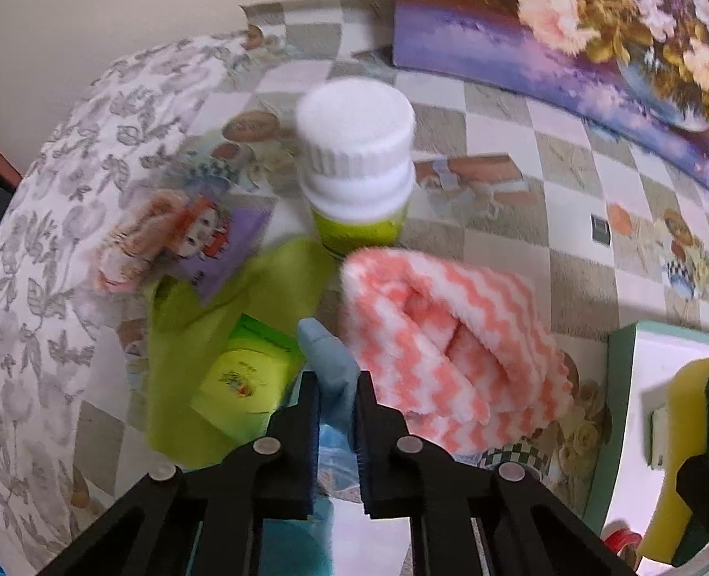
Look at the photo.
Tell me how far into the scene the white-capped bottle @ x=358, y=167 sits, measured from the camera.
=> Approximately 4.9 inches.
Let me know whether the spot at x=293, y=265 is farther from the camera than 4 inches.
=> Yep.
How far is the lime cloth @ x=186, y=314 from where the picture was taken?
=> Approximately 7.1 inches.
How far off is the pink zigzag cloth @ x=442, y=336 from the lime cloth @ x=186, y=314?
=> Approximately 5.7 inches.
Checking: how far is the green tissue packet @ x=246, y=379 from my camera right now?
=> Approximately 6.5 inches.
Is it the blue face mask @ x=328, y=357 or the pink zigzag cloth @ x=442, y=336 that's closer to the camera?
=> The blue face mask.
